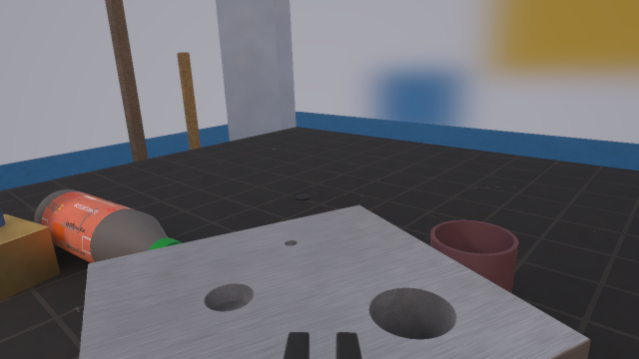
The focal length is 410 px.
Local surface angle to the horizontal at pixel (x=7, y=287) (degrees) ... 90 degrees
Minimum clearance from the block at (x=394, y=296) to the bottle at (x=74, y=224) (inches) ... 0.9 inches
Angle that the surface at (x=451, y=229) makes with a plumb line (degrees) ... 0 degrees
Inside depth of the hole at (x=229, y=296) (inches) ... 0.4 inches
